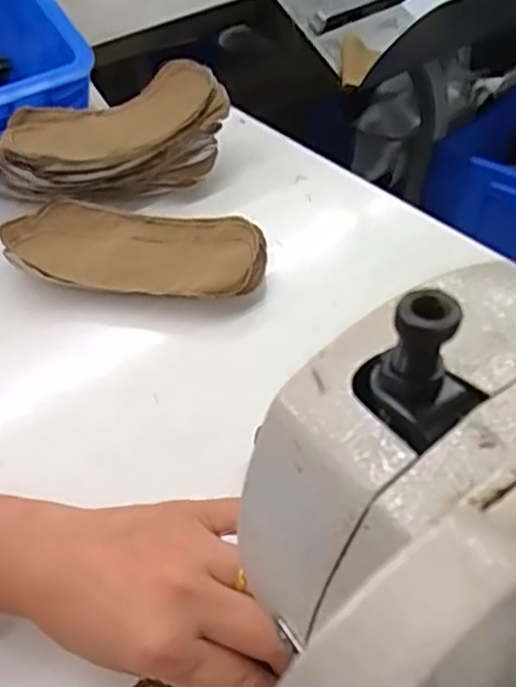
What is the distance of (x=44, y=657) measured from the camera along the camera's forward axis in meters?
0.270

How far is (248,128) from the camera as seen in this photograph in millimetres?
681

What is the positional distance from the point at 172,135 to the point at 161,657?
18.34 inches

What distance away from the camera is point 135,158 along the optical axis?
55.1cm

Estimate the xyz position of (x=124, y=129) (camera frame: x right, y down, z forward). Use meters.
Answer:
(-0.125, -0.186, 0.573)

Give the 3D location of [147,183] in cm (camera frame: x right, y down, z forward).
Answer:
(-10.6, -14.1, 57.6)

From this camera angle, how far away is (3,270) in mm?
496

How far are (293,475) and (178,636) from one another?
13.4 centimetres

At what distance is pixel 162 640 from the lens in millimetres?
205

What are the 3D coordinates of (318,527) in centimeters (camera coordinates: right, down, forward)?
(1.1, 3.6, 11.1)

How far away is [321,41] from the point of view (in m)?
1.008

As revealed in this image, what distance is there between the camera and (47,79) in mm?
586

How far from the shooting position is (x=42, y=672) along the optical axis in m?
0.265

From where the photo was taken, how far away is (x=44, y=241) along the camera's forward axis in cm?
49.9
